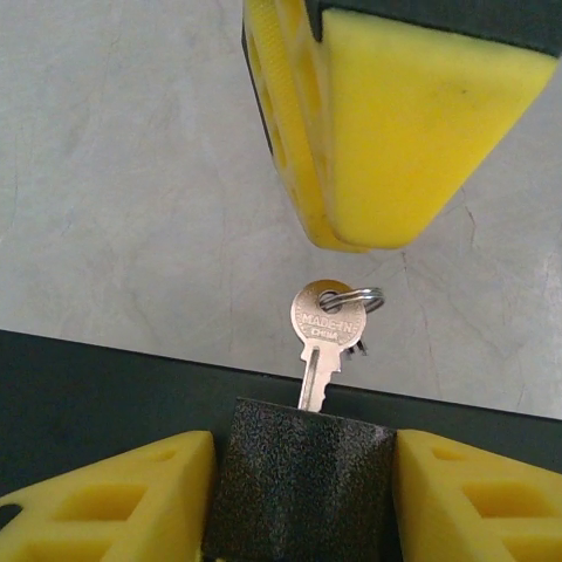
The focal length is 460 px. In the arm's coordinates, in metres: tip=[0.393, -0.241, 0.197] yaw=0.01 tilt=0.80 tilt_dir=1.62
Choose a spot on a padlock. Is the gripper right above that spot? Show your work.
Padlock: at (300, 492)
Spot straight below the gripper: (302, 456)
Gap right in the image ≈ 0.000 m
Gap up in the image ≈ -0.005 m
Image right, in the arm's axes = (cos(yaw), sin(yaw)) = (cos(0.01), sin(0.01)) = (1.000, 0.010)
Image up, in the arm's axes = (-sin(yaw), cos(yaw)) = (-0.010, 1.000)
Move = gap right × image right + gap up × image up = 0.000 × (1.000, 0.010) + (-0.005) × (-0.010, 1.000) = (0.000, -0.005) m
New position = tip + move = (0.393, -0.241) + (0.000, -0.005) = (0.393, -0.246) m
Length of the move = √(0.000² + (-0.005)²) = 0.005 m
Lined up (within 0.02 m)? 0.005 < 0.02, so yes
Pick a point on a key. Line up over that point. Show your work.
Key: at (327, 334)
Spot straight below the gripper: (302, 456)
Gap right in the image ≈ 0.005 m
Gap up in the image ≈ 0.025 m
Image right, in the arm's axes = (cos(yaw), sin(yaw)) = (cos(0.01), sin(0.01)) = (1.000, 0.010)
Image up, in the arm's axes = (-sin(yaw), cos(yaw)) = (-0.010, 1.000)
Move = gap right × image right + gap up × image up = 0.005 × (1.000, 0.010) + 0.025 × (-0.010, 1.000) = (0.005, 0.025) m
New position = tip + move = (0.393, -0.241) + (0.005, 0.025) = (0.398, -0.216) m
Length of the move = √(0.005² + 0.025²) = 0.025 m
Lined up before moving (within 0.02 m)? 0.025 ≥ 0.02, so no
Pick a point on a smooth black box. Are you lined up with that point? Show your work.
Smooth black box: at (48, 410)
Spot straight below the gripper: (302, 456)
Gap right in the image ≈ -0.054 m
Gap up in the image ≈ 0.010 m
Image right, in the arm's axes = (cos(yaw), sin(yaw)) = (cos(0.01), sin(0.01)) = (1.000, 0.010)
Image up, in the arm's axes = (-sin(yaw), cos(yaw)) = (-0.010, 1.000)
Move = gap right × image right + gap up × image up = -0.054 × (1.000, 0.010) + 0.010 × (-0.010, 1.000) = (-0.054, 0.009) m
New position = tip + move = (0.393, -0.241) + (-0.054, 0.009) = (0.339, -0.232) m
Length of the move = √((-0.054)² + 0.009²) = 0.055 m
Lined up (within 0.02 m)? 0.055 ≥ 0.02, so no
